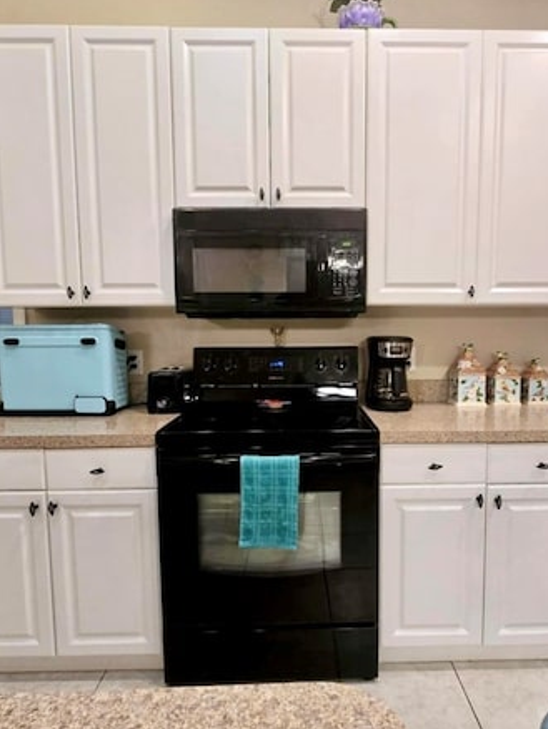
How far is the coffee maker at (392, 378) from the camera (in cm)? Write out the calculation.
Edge pixels: (390, 335), (388, 411)
True span ≈ 33.5 cm
Span in pixels = sqrt((390 - 388)^2 + (411 - 335)^2) = 76 px
Focal length ≈ 500 px
Depth = focal length * true span / span in pixels = 500 * 33.5 / 76 = 220.4 cm
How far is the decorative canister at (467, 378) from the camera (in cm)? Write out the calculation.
Edge pixels: (468, 343), (467, 406)
True span ≈ 29.1 cm
Span in pixels = sqrt((468 - 467)^2 + (406 - 343)^2) = 63 px
Depth = focal length * true span / span in pixels = 500 * 29.1 / 63 = 231.0 cm
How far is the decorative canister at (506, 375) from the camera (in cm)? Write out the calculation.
Edge pixels: (504, 351), (504, 404)
True span ≈ 24.6 cm
Span in pixels = 404 - 351 = 53 px
Depth = focal length * true span / span in pixels = 500 * 24.6 / 53 = 232.1 cm
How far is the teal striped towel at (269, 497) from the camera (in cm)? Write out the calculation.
Edge pixels: (270, 455), (268, 549)
True span ≈ 32.7 cm
Span in pixels = sqrt((270 - 268)^2 + (549 - 455)^2) = 94 px
Depth = focal length * true span / span in pixels = 500 * 32.7 / 94 = 173.9 cm
